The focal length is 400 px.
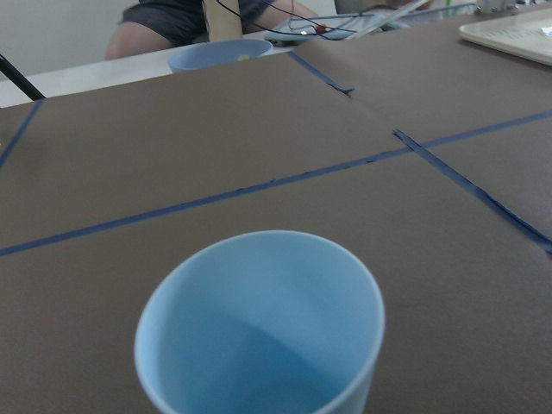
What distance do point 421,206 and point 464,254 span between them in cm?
5.5

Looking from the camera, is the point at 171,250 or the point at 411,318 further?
the point at 171,250

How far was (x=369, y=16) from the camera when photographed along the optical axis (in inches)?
45.30

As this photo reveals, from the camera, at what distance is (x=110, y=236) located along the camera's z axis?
1.010 feet

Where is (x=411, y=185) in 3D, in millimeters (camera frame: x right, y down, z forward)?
(107, -19, 317)

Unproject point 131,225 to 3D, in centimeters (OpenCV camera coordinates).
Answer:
(-11.4, 1.3, 31.6)

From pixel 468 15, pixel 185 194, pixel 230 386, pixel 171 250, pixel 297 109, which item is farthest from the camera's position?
pixel 468 15

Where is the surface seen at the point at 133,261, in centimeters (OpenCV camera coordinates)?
(-10.0, 3.7, 28.1)

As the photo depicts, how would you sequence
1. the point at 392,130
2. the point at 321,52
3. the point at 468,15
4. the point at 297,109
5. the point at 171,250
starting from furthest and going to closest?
the point at 468,15 → the point at 321,52 → the point at 297,109 → the point at 392,130 → the point at 171,250

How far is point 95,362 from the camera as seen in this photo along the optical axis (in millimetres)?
217

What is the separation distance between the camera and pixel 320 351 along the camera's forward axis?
16.7 cm

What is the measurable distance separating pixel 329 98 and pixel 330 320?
374 mm

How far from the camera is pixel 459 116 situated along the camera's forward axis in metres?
0.41

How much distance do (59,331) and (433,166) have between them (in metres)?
0.30

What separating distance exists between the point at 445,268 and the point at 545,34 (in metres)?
0.54

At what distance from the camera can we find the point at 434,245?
259mm

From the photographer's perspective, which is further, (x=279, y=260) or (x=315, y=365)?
(x=315, y=365)

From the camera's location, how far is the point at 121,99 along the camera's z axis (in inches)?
22.48

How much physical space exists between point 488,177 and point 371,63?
0.32 meters

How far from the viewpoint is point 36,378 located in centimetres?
21.3

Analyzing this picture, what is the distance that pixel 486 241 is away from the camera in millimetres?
256

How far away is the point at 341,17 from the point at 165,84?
784mm
